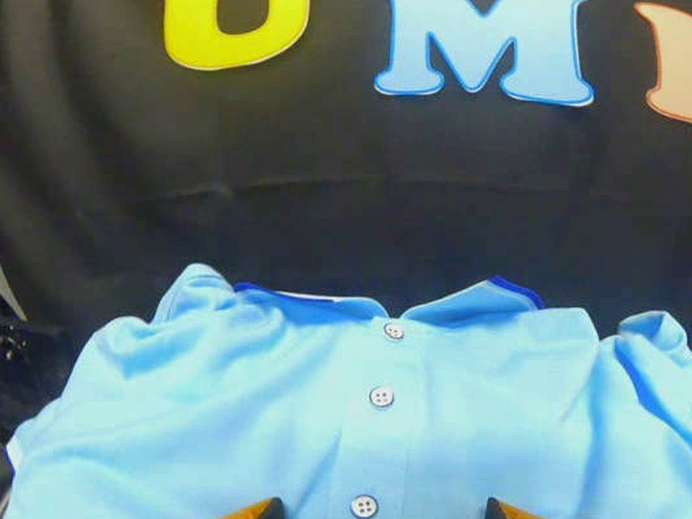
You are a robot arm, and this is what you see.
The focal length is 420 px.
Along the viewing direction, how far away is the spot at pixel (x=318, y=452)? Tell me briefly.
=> In camera coordinates, the spot at pixel (x=318, y=452) has a depth of 14.9 centimeters.
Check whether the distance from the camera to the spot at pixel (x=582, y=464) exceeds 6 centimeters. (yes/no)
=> yes
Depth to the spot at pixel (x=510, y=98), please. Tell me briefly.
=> The camera sees the spot at pixel (x=510, y=98) at a depth of 60.8 centimeters.
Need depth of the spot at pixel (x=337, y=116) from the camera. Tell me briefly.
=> From where the picture was taken, the spot at pixel (x=337, y=116) is about 69.8 centimeters away.
